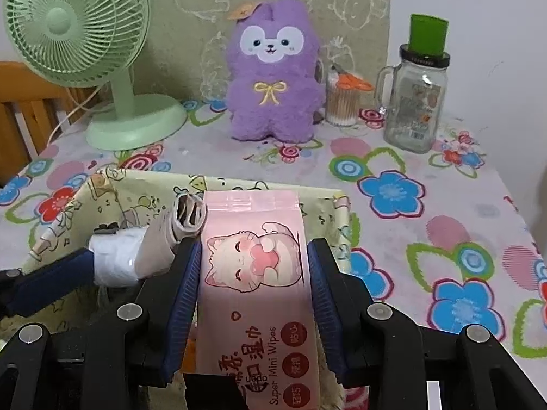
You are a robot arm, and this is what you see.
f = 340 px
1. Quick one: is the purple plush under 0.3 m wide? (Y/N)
Y
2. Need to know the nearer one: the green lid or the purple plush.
green lid
